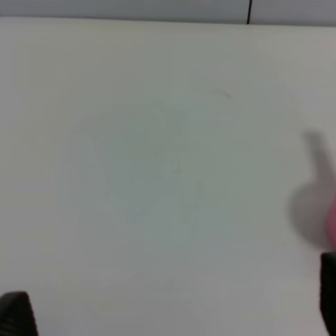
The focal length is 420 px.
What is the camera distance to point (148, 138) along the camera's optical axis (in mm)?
534

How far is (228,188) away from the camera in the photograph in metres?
0.480

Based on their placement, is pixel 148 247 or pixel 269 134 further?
pixel 269 134

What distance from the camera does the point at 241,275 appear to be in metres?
0.411

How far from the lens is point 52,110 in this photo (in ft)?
1.877

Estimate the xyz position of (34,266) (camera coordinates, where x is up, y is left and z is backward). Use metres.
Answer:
(-0.096, 0.129, -0.424)

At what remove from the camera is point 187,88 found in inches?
23.53

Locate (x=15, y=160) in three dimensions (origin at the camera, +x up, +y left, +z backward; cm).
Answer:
(0.9, 18.0, -51.6)

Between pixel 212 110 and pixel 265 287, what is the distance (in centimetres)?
25.4

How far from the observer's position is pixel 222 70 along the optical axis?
2.042ft

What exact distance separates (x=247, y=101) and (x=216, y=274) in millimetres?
263

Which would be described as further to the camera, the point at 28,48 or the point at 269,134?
the point at 28,48

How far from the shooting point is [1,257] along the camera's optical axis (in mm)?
432

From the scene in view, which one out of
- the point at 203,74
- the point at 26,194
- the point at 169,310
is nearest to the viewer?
the point at 169,310

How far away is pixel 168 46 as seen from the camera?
0.665m

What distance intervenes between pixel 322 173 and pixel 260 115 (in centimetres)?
11.6

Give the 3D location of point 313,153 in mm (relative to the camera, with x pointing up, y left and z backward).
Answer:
(17, -177, -513)

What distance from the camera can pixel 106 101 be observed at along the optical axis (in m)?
0.584

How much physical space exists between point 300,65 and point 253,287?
1.201 ft

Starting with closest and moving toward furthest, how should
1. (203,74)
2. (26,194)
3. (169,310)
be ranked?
(169,310)
(26,194)
(203,74)

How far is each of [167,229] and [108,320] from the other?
108 millimetres

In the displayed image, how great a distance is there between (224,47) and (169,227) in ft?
1.115

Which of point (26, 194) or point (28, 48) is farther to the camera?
point (28, 48)
